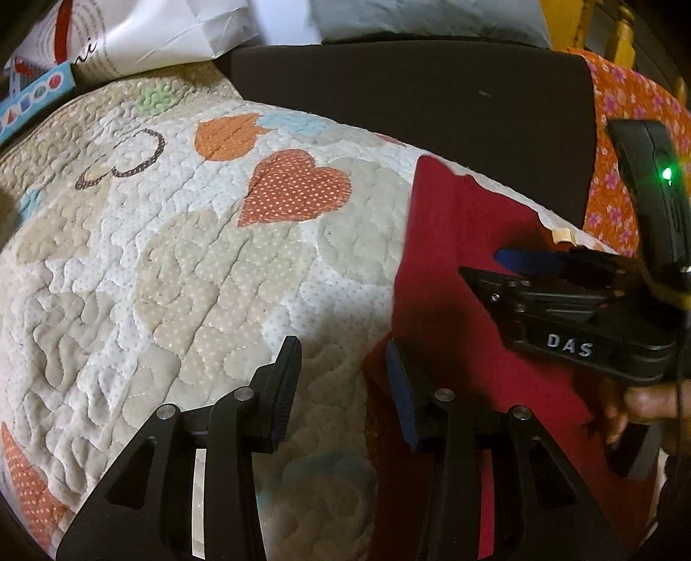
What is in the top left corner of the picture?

A white bag with printing on it.

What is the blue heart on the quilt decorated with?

The heart is red, with small pale dots.

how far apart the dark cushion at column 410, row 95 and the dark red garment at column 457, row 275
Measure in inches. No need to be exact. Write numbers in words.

Eleven inches

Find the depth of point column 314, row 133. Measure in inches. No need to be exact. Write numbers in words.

Ten inches

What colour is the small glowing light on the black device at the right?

The small glowing light is green.

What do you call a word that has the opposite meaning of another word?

A word with the opposite meaning is called an antonym.

